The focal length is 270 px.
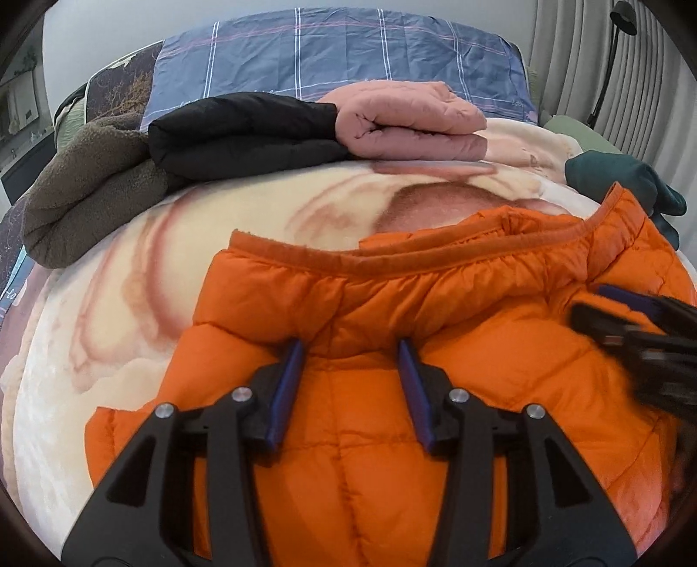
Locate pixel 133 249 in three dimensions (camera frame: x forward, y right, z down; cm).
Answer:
(19.0, -20.2, -2.5)

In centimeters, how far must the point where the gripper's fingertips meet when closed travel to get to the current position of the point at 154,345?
12.2

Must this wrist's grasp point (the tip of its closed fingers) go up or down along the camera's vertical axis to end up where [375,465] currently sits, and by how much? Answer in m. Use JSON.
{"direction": "down", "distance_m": 0.027}

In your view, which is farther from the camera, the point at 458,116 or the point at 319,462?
the point at 458,116

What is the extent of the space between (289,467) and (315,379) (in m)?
0.041

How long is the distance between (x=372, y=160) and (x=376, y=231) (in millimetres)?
132

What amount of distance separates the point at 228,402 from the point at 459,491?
0.228ft

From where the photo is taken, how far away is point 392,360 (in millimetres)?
115

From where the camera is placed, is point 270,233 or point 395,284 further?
point 270,233

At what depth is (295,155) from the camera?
259mm

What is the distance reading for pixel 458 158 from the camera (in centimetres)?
30.9

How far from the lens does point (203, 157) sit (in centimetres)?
22.9

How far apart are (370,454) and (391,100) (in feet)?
1.034

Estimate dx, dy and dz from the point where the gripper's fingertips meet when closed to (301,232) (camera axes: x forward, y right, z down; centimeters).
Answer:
(7.0, -3.6, -6.8)

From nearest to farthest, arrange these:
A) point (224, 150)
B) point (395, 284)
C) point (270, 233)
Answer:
point (395, 284), point (270, 233), point (224, 150)

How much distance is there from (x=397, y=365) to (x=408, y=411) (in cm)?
2.4

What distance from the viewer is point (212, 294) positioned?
0.106 meters

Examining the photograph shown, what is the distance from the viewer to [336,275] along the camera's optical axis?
0.112 m

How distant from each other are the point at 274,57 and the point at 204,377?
0.972 meters

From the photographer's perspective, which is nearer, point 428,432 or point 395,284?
point 428,432

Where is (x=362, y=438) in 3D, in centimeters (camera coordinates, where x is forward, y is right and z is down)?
(8.1, 0.5, 5.7)

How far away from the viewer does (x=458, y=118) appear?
0.274 m

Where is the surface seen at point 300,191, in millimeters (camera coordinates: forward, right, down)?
(236, -45, -78)

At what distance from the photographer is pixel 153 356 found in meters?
0.125

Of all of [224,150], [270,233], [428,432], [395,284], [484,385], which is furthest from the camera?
[224,150]

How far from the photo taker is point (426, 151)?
11.66 inches

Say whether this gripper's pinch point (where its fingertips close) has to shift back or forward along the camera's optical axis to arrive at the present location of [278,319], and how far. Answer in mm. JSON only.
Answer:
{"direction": "back", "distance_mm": 23}
